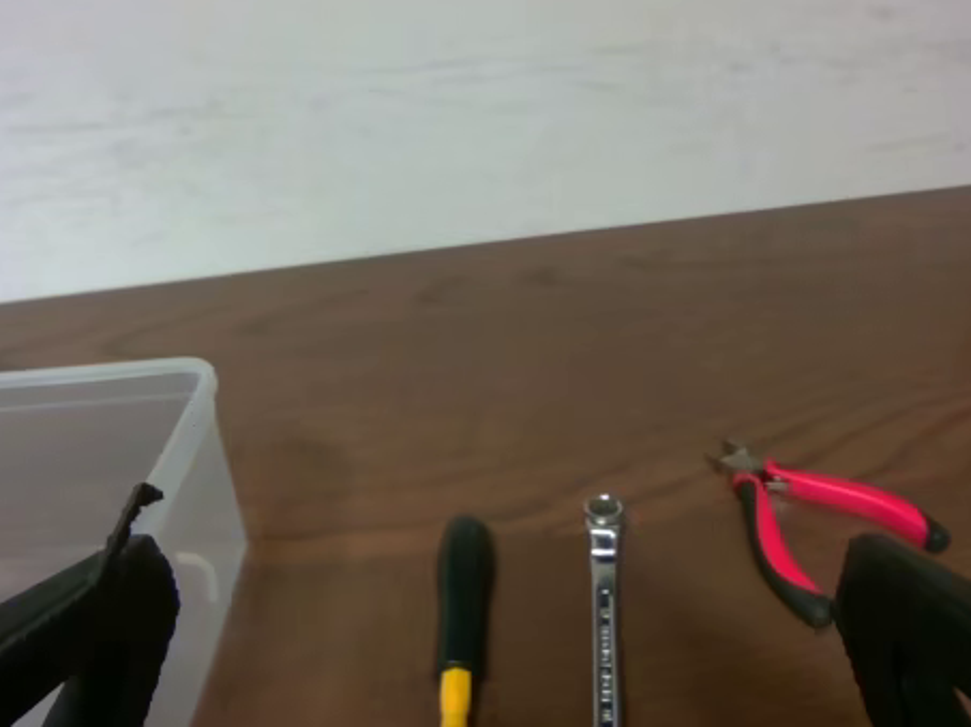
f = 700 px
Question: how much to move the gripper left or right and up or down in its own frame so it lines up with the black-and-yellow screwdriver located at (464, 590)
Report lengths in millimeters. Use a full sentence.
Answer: The in-plane displacement from the gripper axis to the black-and-yellow screwdriver located at (464, 590) amounts to 16 millimeters left and 147 millimeters down.

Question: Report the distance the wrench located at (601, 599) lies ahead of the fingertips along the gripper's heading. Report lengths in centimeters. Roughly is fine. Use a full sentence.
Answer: Ignoring sideways offset, the wrench located at (601, 599) is ahead of the fingertips along the gripper's axis by 15 centimeters.

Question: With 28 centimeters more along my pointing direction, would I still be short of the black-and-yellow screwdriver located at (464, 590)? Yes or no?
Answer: no

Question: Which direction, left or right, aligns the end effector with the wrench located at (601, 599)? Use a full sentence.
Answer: Relative to the end effector, the wrench located at (601, 599) falls on the right.

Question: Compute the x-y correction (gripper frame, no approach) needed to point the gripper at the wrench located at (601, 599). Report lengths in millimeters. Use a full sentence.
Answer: Aligning the claw with the wrench located at (601, 599) in the gripper frame takes 42 millimeters right and 151 millimeters down.

